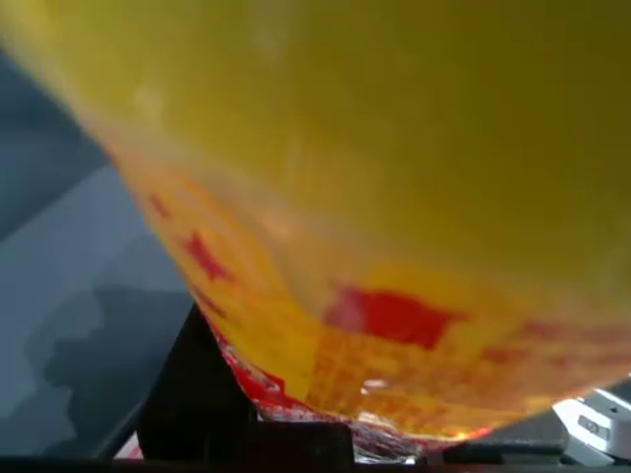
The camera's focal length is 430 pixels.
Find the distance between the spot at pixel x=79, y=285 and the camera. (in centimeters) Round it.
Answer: About 24 cm.
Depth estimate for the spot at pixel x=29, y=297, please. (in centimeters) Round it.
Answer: About 23 cm.
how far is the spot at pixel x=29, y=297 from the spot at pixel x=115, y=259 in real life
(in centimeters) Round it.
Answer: About 5 cm.
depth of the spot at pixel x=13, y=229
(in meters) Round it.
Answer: About 0.25 m.
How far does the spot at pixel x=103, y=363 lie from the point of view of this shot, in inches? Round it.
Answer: About 9 in.
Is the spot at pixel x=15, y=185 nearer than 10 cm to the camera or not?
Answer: No.
